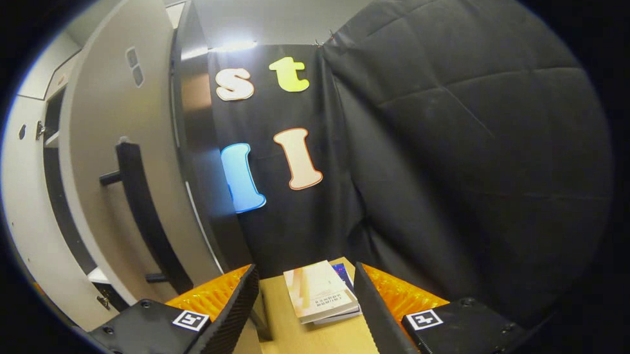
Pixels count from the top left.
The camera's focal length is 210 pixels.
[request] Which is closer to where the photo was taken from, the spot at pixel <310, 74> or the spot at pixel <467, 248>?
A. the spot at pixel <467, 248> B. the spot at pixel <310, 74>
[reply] A
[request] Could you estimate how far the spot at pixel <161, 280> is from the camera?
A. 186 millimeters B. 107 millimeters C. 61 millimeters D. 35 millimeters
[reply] B
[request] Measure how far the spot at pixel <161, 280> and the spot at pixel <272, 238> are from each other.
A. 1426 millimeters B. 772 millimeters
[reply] B
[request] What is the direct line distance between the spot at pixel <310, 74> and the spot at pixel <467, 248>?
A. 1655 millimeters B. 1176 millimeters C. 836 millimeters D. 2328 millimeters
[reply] B
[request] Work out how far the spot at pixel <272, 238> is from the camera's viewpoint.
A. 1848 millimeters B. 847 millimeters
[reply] B
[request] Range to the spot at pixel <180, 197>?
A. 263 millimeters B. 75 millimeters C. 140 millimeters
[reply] A
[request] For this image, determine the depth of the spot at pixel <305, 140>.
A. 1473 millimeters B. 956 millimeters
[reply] B
